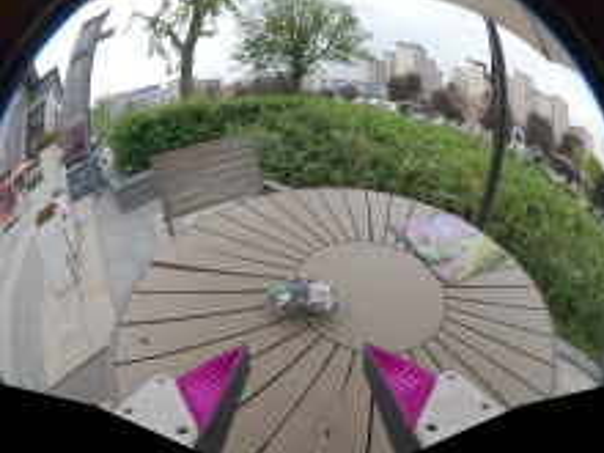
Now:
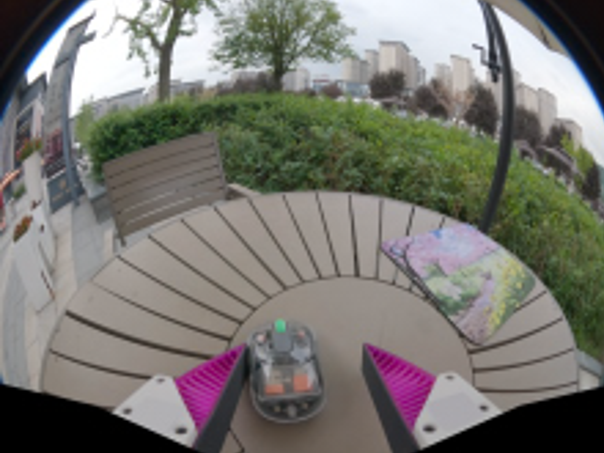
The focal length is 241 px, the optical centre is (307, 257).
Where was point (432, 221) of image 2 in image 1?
[427, 211]
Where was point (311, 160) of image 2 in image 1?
[331, 162]
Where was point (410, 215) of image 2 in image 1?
[410, 207]
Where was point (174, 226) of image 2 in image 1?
[238, 207]
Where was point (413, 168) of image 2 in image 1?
[423, 172]
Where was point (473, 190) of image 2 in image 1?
[477, 193]
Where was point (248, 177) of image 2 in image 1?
[272, 175]
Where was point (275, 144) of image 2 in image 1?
[298, 145]
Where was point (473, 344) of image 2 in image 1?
[445, 283]
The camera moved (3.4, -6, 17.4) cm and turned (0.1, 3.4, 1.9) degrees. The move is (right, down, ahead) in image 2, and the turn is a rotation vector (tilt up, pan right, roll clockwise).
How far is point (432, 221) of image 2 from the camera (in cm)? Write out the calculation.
In image 1: (427, 211)
Lens distortion: too large to triangulate
Depth by eye ≈ 45.4 cm
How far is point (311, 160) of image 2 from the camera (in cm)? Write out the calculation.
In image 1: (331, 162)
Lens distortion: small
Corrected for the turn = (331, 162) rotated by (-0.1, -3.4, -1.9) degrees = (313, 162)
Disparity in x = 313 - 311 = 2 px, too small to triangulate
Depth by eye ≈ 201.9 cm
